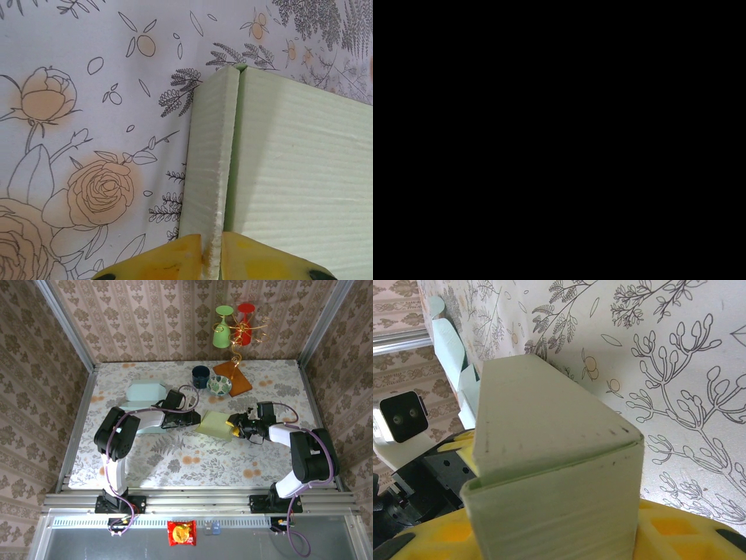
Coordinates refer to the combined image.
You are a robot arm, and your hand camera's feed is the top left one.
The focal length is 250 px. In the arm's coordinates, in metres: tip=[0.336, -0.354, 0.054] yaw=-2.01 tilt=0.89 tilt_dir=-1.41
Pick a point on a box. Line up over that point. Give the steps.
Box: pixel (308, 161)
Going straight down, the gripper lands at: (211, 245)
Offset right in the picture: about 0.050 m
Offset up in the picture: about 0.031 m
Picture right, in the arm's axes = (cos(yaw), sin(yaw)) = (cos(-2.01), sin(-2.01)) = (-0.425, -0.905)
Picture up, in the arm's axes = (-sin(yaw), cos(yaw)) = (0.905, -0.425)
Move = offset right * picture right + offset up * picture up = 0.050 * (-0.425, -0.905) + 0.031 * (0.905, -0.425) = (0.007, -0.058) m
Goal = tip + move = (0.336, -0.354) + (0.007, -0.058) = (0.343, -0.412) m
Distance to move = sqrt(0.007^2 + (-0.058)^2) = 0.058 m
Already lined up (within 0.02 m)? 0.058 >= 0.02, so no
